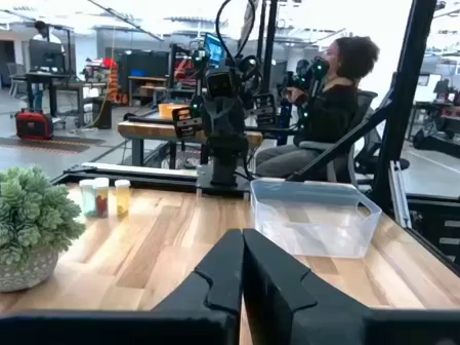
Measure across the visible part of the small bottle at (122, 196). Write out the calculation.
Real size ≈ 6.4 cm
Edge pixels: (122, 180), (122, 215)
Size in the image = 215 − 180 = 35 px
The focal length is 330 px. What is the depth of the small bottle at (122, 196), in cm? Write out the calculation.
Depth = focal length × real size ÷ size in the image = 330 × 6.4 ÷ 35 = 60.3 cm
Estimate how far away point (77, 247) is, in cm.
48.7
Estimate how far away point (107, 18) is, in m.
4.556
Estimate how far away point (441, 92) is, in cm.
423.5
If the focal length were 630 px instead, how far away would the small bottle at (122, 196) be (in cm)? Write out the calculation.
Depth = focal length × real size ÷ size in the image = 630 × 6.4 ÷ 35 = 115.2 cm
